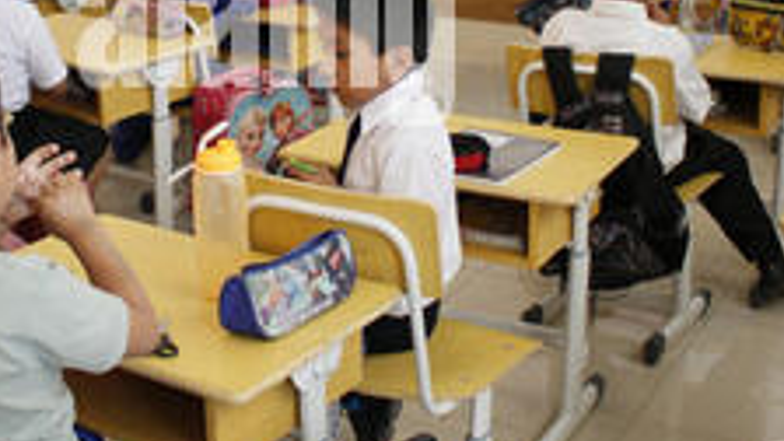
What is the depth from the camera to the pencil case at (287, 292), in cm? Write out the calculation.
Edges: (218, 319), (355, 260)
Physical size across the view ≈ 21.4 cm
Size in the image = √((355 - 218)² + (319 - 260)²) = 149 px
Focal length ≈ 1390 px
Depth = focal length · physical size / size in the image = 1390 · 21.4 / 149 = 199.6 cm
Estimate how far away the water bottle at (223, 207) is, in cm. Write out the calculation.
Edges: (209, 138), (215, 297)
Physical size across the view ≈ 26.0 cm
Size in the image = √((215 - 209)² + (297 - 138)²) = 159 px
Depth = focal length · physical size / size in the image = 1390 · 26.0 / 159 = 227.3 cm
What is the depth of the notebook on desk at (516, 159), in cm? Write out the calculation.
Edges: (464, 133), (558, 144)
Physical size across the view ≈ 19.5 cm
Size in the image = √((558 - 464)² + (144 - 133)²) = 95 px
Depth = focal length · physical size / size in the image = 1390 · 19.5 / 95 = 285.3 cm
